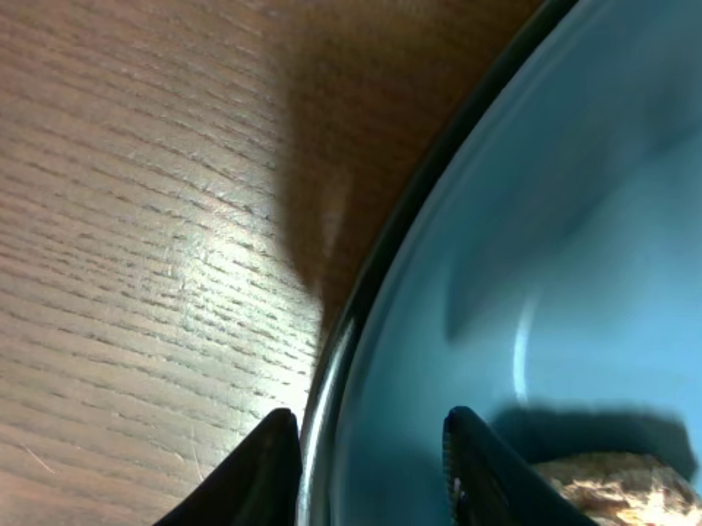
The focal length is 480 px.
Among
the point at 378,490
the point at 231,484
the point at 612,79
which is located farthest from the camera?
the point at 378,490

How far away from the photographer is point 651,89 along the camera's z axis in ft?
0.307

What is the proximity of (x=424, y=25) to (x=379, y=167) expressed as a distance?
31 mm

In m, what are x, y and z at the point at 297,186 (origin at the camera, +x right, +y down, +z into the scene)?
(-0.012, -0.017, 0.109)

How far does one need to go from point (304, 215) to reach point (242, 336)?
36mm

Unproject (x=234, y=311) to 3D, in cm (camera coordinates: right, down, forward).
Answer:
(-2.9, 1.2, 12.0)

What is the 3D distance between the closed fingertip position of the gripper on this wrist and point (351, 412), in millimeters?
18

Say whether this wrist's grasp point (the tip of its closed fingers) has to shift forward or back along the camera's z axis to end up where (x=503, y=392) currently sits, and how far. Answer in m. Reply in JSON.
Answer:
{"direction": "forward", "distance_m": 0.021}

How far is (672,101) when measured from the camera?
94 mm

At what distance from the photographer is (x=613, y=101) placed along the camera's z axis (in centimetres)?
9.4

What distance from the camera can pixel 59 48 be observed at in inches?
3.92

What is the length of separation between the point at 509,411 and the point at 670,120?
0.076 m

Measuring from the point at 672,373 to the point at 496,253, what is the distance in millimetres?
59

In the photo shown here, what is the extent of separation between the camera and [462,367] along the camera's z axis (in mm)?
113

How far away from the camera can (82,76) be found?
101mm

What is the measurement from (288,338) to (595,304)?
0.248 feet

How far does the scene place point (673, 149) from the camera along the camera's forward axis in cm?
9.8

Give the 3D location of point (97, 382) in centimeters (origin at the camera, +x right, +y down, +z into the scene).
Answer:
(-6.7, 3.1, 12.7)

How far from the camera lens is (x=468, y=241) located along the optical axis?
0.339 ft

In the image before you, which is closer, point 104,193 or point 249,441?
point 249,441

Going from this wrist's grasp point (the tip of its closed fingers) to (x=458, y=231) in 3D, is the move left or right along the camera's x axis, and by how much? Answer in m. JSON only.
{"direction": "right", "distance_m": 0.020}

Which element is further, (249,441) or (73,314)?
(73,314)

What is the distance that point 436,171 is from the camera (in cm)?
10.1

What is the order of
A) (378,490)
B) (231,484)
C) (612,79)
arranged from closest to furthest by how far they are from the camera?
(231,484) → (612,79) → (378,490)

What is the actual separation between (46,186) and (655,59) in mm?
133

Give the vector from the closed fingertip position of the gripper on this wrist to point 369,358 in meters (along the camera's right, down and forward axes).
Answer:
(0.001, -0.012, 0.014)

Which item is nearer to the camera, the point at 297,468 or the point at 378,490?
the point at 297,468
